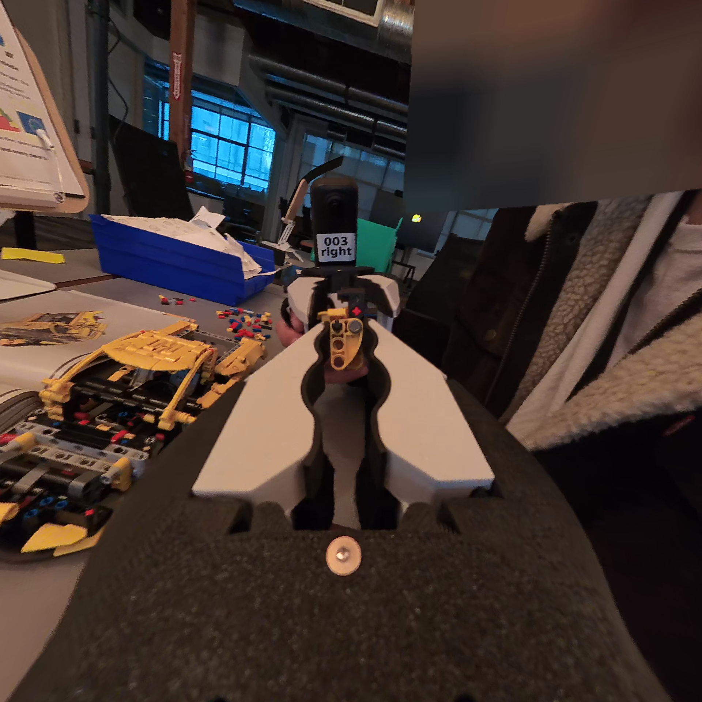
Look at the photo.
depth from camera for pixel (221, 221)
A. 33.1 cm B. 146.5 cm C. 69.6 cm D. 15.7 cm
C

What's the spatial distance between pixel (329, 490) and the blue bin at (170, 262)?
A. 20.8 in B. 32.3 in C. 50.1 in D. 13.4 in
A

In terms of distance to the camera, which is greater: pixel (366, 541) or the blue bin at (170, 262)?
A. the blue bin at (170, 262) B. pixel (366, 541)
A

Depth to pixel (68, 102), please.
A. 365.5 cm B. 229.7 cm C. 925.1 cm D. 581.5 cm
A

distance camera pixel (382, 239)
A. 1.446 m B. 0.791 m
A

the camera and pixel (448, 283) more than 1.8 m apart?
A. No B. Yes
A

